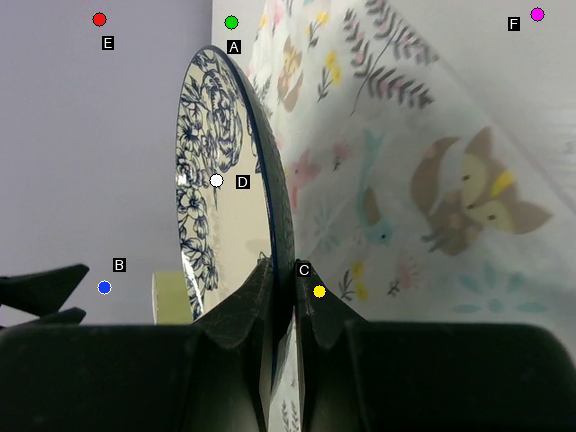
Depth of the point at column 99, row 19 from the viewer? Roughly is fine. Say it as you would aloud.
Fifty-nine centimetres

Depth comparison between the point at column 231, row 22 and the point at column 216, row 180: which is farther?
The point at column 231, row 22

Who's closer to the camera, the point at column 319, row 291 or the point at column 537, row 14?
The point at column 319, row 291

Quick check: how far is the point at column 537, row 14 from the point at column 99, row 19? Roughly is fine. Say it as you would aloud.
Sixty-seven centimetres

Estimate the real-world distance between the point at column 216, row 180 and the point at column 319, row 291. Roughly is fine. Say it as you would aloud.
Sixteen centimetres

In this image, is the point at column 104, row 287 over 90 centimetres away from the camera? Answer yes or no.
No

